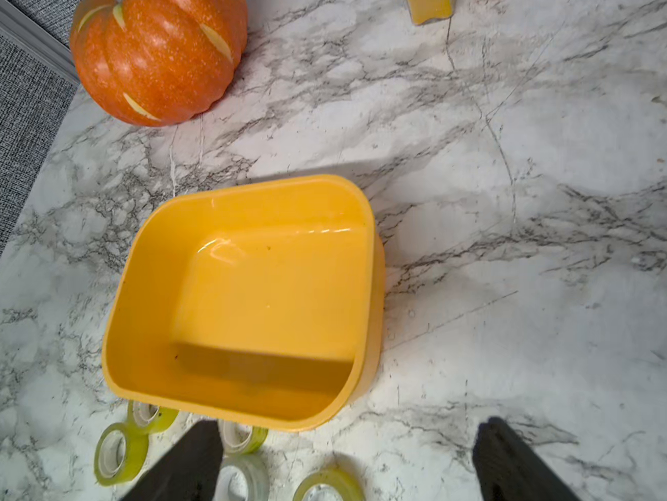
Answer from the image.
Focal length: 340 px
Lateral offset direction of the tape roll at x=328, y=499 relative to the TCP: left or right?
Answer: The tape roll at x=328, y=499? left.
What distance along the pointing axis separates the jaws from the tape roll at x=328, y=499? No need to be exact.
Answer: The tape roll at x=328, y=499: 3 inches.
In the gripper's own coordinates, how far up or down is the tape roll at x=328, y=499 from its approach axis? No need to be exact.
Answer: Go 7 inches down.
